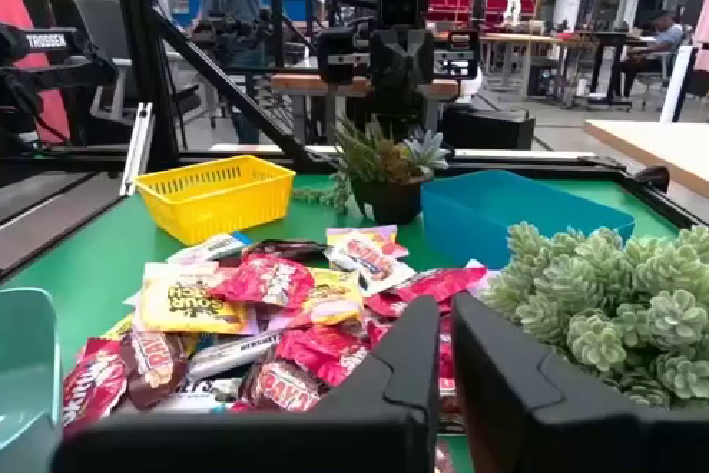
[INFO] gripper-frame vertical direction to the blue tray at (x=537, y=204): Down.
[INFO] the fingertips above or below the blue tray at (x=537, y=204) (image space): Below.
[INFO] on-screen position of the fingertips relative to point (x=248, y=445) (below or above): Above.
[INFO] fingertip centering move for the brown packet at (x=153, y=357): 160 mm left, then 111 mm down.
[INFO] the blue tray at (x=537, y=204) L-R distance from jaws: 149 mm right.
